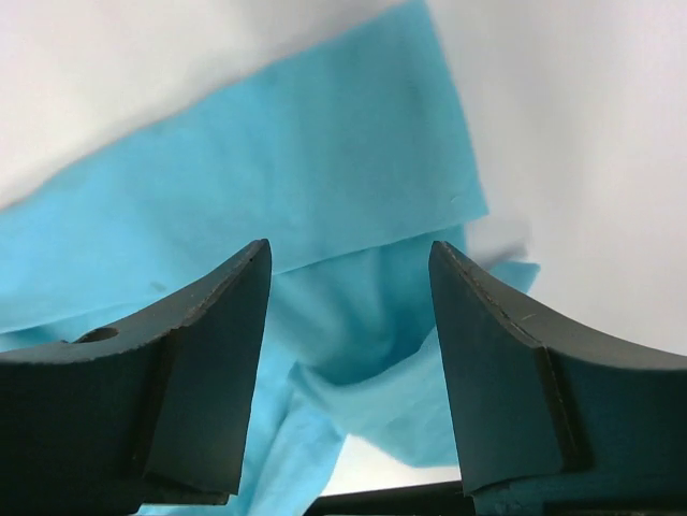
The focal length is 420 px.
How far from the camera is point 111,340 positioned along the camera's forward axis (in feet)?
0.24

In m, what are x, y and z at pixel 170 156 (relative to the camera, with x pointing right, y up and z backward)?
(-0.100, 0.054, -0.234)

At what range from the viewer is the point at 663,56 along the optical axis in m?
0.18

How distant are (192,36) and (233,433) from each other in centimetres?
20.0

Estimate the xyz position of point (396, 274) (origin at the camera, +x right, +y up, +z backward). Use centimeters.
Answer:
(2.6, -1.1, -21.7)

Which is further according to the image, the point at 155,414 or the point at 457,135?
the point at 457,135

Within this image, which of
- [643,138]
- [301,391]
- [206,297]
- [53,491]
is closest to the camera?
[53,491]

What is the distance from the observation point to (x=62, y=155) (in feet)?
0.82

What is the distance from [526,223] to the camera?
0.683 feet

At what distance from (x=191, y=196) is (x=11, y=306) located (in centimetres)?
16.2

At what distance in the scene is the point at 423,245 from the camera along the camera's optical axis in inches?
8.36

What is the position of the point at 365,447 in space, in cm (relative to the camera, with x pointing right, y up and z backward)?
(1.1, -12.1, -25.5)

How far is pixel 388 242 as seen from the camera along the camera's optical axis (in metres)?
0.21

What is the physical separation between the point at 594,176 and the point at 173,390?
20.3 centimetres

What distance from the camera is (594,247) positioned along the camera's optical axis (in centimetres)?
20.5

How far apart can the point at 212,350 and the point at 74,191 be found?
0.717 feet

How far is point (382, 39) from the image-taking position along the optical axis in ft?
0.65

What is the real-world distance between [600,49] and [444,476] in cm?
24.1

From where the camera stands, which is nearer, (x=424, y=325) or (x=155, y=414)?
(x=155, y=414)

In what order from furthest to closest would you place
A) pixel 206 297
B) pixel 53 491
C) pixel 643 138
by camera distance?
pixel 643 138, pixel 206 297, pixel 53 491

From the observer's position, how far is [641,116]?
18.8 cm

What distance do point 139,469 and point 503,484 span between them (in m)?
0.07

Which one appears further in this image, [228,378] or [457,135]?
[457,135]
